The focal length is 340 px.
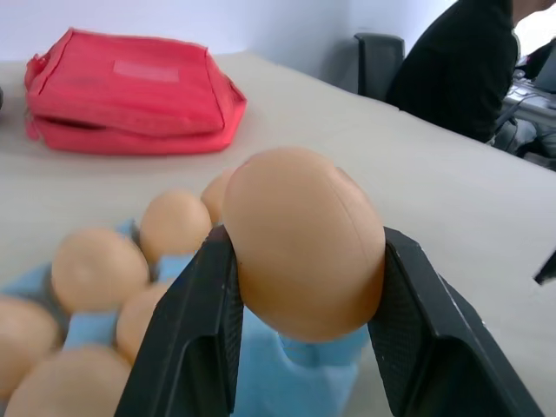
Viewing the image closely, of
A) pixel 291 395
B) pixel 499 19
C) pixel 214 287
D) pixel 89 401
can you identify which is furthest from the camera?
pixel 499 19

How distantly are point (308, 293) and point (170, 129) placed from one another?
30.7cm

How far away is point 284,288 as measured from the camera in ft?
0.246

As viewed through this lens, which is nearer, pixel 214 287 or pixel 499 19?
pixel 214 287

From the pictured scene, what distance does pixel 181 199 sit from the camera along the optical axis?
0.216 meters

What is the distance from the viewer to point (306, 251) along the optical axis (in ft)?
0.242

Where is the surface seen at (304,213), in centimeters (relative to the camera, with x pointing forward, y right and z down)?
(7.6, 0.6, 0.1)

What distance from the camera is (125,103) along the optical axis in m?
0.332

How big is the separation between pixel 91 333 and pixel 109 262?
3.5 centimetres

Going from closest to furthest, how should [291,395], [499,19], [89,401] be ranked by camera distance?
[89,401]
[291,395]
[499,19]

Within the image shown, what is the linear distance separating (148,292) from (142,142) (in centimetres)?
22.6

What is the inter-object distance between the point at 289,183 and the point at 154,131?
295 mm

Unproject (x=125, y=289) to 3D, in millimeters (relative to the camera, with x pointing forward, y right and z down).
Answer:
(165, -73, 39)

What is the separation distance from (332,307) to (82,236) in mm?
151

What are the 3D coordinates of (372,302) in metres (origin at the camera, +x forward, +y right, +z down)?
(0.077, 0.022, 0.021)

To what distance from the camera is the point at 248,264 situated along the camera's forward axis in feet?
0.256

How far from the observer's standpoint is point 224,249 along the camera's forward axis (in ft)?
0.257

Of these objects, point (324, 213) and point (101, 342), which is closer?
point (324, 213)

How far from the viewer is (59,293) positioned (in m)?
0.160

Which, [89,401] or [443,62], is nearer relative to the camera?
[89,401]

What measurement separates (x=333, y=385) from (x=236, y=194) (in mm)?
107

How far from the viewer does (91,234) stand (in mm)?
177

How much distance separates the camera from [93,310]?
16.0 centimetres
